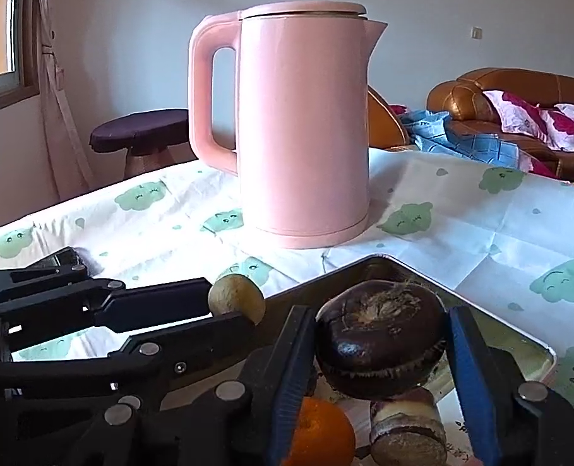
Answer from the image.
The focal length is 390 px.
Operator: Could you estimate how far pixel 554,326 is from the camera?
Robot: 23.8cm
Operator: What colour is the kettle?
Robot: Light pink
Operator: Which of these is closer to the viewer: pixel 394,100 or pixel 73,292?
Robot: pixel 73,292
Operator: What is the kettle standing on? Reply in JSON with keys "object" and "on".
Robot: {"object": "kettle", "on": "table with a patterned cover"}
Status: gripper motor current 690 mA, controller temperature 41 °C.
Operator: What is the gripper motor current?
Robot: The gripper motor current is 690 mA.
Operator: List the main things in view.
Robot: Kettle, tray, mushroom-like item, orange round item, small tan ball, gripper, table, stool, sofa, cushions, curtain
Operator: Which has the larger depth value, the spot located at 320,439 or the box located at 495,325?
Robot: the box
